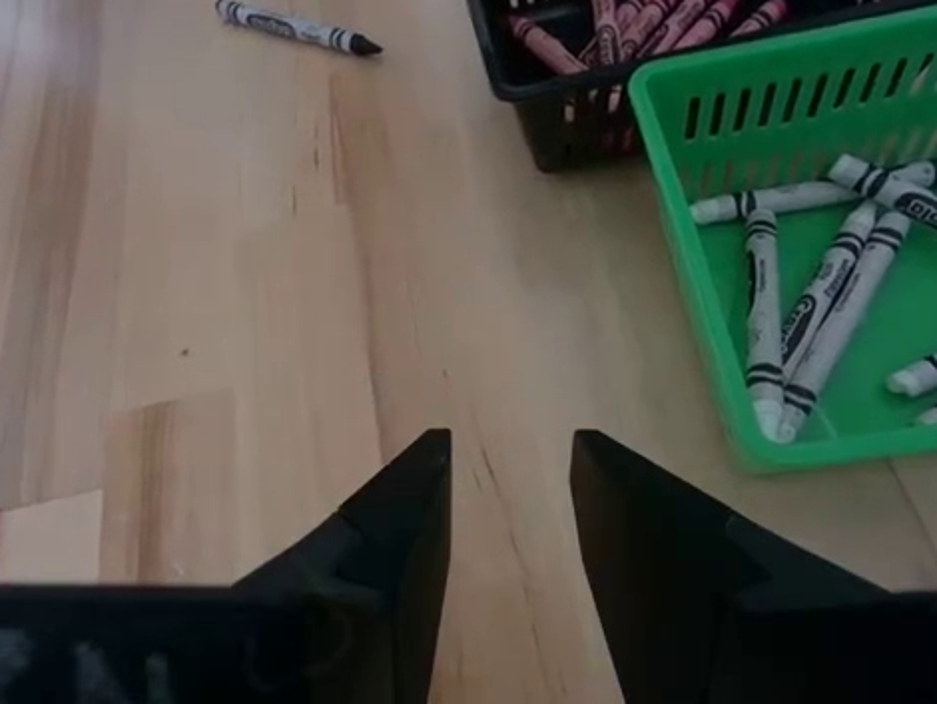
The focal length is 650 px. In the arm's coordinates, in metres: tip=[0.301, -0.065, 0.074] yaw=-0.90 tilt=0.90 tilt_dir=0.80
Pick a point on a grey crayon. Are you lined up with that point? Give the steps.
Grey crayon: at (292, 32)
Spot straight below the gripper: (543, 565)
Error right in the picture ~ -0.096 m
Error up in the picture ~ 0.231 m
Picture right, in the arm's axes = (cos(yaw), sin(yaw)) = (cos(-0.90), sin(-0.90)) = (0.622, -0.783)
Picture up, in the arm's axes = (-sin(yaw), cos(yaw)) = (0.783, 0.622)
Move = error right * picture right + error up * picture up = -0.096 * (0.622, -0.783) + 0.231 * (0.783, 0.622) = (0.121, 0.219) m
Target = tip + move = (0.301, -0.065) + (0.121, 0.219) = (0.422, 0.154) m
Distance to move = sqrt(0.121**2 + 0.219**2) = 0.250 m
Lined up (within 0.02 m)? 0.250 >= 0.02, so no
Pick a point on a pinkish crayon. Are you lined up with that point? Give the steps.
Pinkish crayon: at (708, 24)
Spot straight below the gripper: (543, 565)
Error right in the picture ~ 0.076 m
Error up in the picture ~ 0.190 m
Picture right, in the arm's axes = (cos(yaw), sin(yaw)) = (cos(-0.90), sin(-0.90)) = (0.622, -0.783)
Picture up, in the arm's axes = (-sin(yaw), cos(yaw)) = (0.783, 0.622)
Move = error right * picture right + error up * picture up = 0.076 * (0.622, -0.783) + 0.190 * (0.783, 0.622) = (0.196, 0.059) m
Target = tip + move = (0.301, -0.065) + (0.196, 0.059) = (0.497, -0.006) m
Distance to move = sqrt(0.196**2 + 0.059**2) = 0.205 m
Lined up (within 0.02 m)? 0.205 >= 0.02, so no
